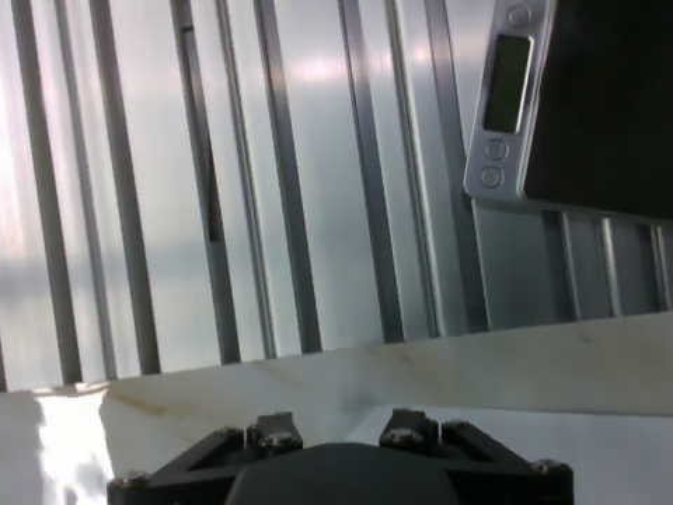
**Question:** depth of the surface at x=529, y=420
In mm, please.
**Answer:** Depth: 292 mm.

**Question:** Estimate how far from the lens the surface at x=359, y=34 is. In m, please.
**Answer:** That's 0.300 m.

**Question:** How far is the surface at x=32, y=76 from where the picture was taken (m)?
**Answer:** It's 0.317 m away.

